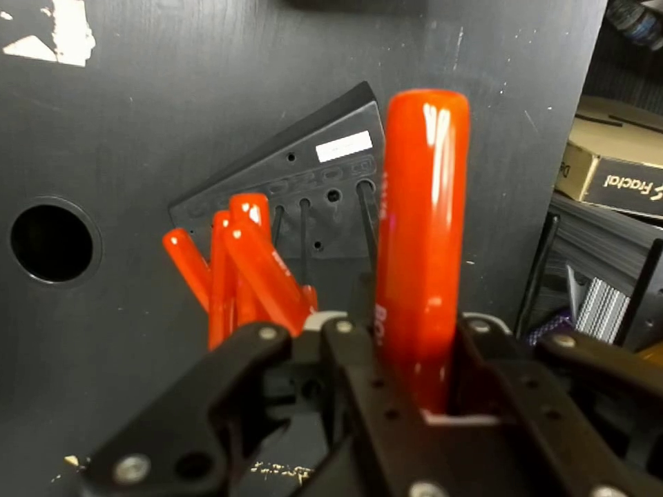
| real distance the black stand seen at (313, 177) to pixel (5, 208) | 27.2 centimeters |
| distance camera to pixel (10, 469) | 50.5 centimeters |
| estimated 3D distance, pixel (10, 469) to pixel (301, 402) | 54.0 centimeters |
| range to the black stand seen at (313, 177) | 40.2 centimeters |
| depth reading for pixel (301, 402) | 12.1 centimeters |
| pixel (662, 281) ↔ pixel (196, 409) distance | 41.0 centimeters |
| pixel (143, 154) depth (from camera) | 41.9 centimeters |
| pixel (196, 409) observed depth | 9.4 centimeters |
